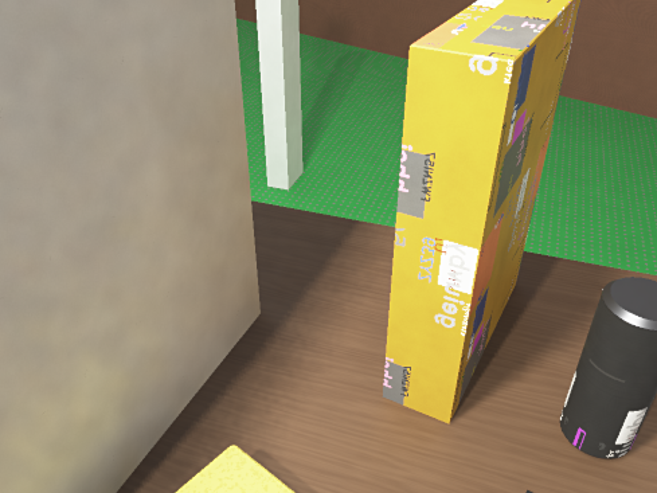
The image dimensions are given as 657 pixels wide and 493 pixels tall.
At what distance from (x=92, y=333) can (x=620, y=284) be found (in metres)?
0.336

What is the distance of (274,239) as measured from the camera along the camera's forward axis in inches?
26.74

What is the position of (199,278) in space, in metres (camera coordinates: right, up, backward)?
(-0.097, -0.024, -0.457)

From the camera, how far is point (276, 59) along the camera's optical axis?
6.693ft

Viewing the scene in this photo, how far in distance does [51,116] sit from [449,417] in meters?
0.343

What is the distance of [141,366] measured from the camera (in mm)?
413

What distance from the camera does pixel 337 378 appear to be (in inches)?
19.97

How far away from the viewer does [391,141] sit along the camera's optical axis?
8.810 ft

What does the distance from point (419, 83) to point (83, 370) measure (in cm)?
25.7

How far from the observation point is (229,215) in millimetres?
477

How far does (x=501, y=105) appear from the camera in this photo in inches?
12.63

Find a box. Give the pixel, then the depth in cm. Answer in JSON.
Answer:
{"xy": [470, 182], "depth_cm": 35.3}

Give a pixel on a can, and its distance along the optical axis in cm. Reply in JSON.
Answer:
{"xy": [622, 364], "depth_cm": 38.7}

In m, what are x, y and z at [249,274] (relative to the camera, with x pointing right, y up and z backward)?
(-0.070, -0.025, -0.534)

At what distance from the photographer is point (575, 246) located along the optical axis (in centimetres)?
200.8
